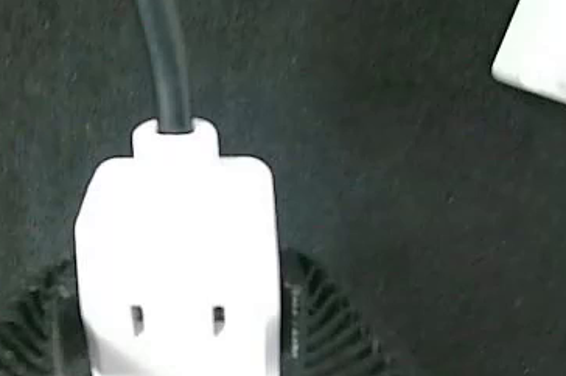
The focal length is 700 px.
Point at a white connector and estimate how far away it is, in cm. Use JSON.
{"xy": [179, 268], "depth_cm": 11.3}
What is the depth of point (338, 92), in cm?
20.6
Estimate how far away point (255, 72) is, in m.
0.202
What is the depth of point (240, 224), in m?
0.112
